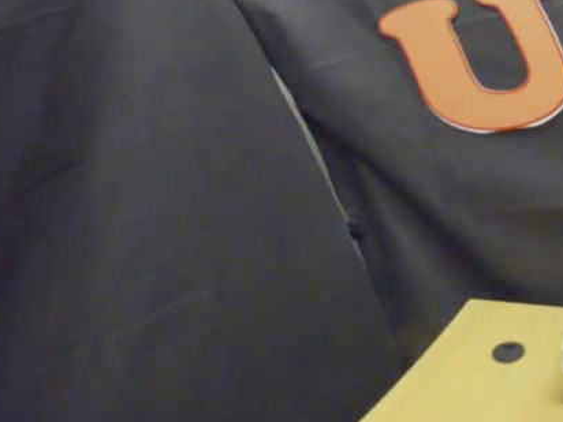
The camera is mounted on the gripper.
distance between pixel (94,82) and the worktop at (462,392) - 882 mm.
distance between pixel (197,88) and pixel (510,124) - 576 mm.
distance between pixel (168,186) and pixel (559,232) - 723 mm.
distance between pixel (0,27) and pixel (161,108) - 403 mm.
the worktop at (462,392) depth from viewpoint - 571 mm.
sensor-to-pixel (168,186) distance - 808 mm.
pixel (197,88) rearward offset from pixel (510,124) - 155 mm.
distance camera to pixel (161,108) - 804 mm.
